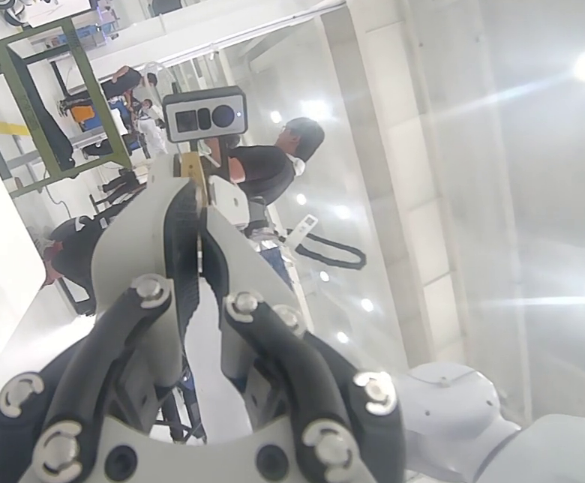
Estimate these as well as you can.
Quick check: how far is the spot at pixel (9,151) from the spot at pixel (340,150)? [m] Round it. Digits only.
Answer:
3.5
Which of these two is further from the camera: the spot at pixel (348,76), the spot at pixel (9,151)?
Answer:
spot at pixel (348,76)
How far back from the lens is the spot at pixel (448,190)? [m] Round it. Digits only.
Answer:
4.2
please estimate depth for the spot at pixel (340,150)
[m] Round it. Digits only.
Answer:
4.5
So how far away from us is the spot at pixel (580,371) in this picture? [m] Round it. Digits only.
Answer:
3.4
how far away is the spot at pixel (580,371) from the spot at pixel (448,190)
[m] Round it. Digits only.
Answer:
1.9
depth check: the spot at pixel (524,392) beyond the spot at pixel (541,283)? True or false?
Answer:
true
